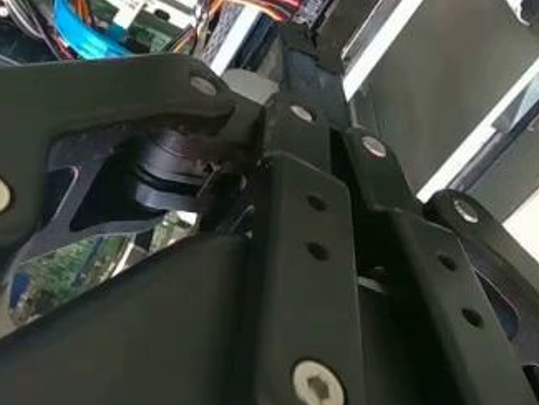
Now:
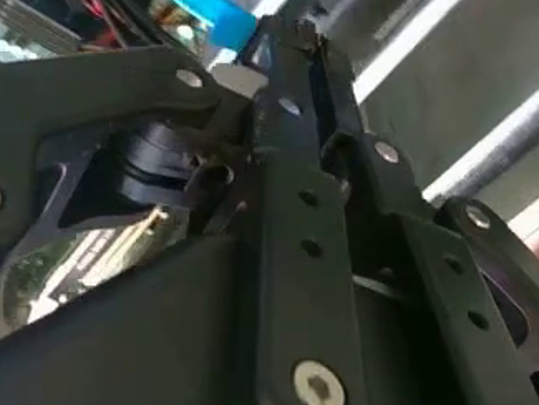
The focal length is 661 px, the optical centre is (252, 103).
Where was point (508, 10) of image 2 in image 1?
[476, 31]
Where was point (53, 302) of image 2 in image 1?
hidden
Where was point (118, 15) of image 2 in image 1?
hidden
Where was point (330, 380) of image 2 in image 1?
on the gripper
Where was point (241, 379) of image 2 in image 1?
on the gripper
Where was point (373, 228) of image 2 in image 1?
on the gripper
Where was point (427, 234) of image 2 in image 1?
on the gripper
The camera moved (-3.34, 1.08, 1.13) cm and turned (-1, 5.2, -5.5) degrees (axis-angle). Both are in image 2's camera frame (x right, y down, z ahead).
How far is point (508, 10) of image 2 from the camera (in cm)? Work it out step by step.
Same point in image 1: (476, 31)
Lens distortion: small
Corrected for the turn = (476, 31) rotated by (1, -5.2, 5.5) degrees = (418, 40)
Disparity in x = 418 - 508 = -90 px
Pixels from centre = 418 - 252 = 166 px
Depth = (focal length × move right - pixels from centre × move ahead) / disparity = (661 × (-3.34) - 166 × 1.13) / (-90) = (-2207.74 - 187.58) / (-90) = -2395.32 / (-90) = 26.6 cm
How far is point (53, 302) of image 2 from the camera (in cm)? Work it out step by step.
Same point in image 1: hidden, so can't triangulate
Depth by eye ≈ 36.7 cm
